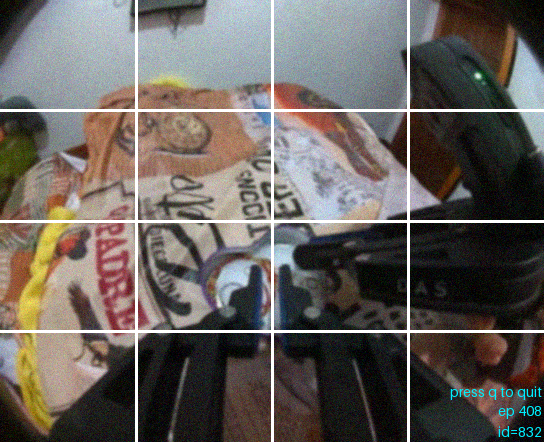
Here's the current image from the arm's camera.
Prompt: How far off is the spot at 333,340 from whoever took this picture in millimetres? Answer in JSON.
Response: {"estimate_mm": 62}

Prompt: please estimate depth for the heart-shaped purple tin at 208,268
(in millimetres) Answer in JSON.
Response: {"estimate_mm": 152}

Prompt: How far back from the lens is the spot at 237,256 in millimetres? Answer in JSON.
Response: {"estimate_mm": 173}

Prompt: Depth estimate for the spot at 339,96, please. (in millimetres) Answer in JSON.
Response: {"estimate_mm": 1361}

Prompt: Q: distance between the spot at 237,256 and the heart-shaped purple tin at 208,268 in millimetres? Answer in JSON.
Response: {"estimate_mm": 30}

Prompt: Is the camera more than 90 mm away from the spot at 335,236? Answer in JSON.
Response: {"estimate": true}

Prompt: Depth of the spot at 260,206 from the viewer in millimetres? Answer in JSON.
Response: {"estimate_mm": 231}

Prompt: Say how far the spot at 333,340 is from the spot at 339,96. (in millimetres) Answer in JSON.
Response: {"estimate_mm": 1710}

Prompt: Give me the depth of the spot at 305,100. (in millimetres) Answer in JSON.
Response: {"estimate_mm": 559}

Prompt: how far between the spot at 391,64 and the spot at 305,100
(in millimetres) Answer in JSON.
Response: {"estimate_mm": 1467}

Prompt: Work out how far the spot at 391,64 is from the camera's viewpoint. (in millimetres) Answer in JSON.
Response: {"estimate_mm": 1194}

